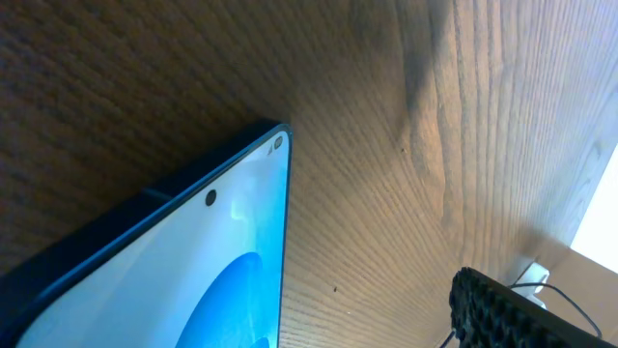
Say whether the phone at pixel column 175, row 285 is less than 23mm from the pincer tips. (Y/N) N.
